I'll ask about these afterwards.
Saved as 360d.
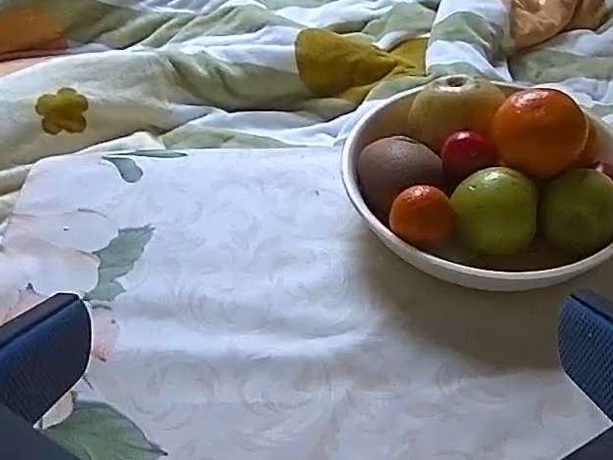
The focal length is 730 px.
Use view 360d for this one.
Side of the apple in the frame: right.
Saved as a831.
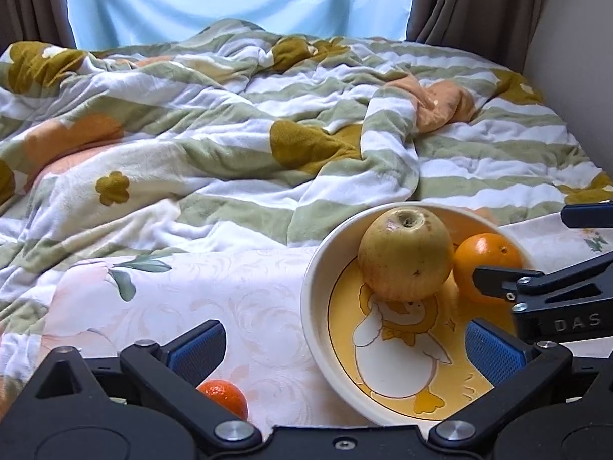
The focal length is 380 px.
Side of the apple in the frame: right.
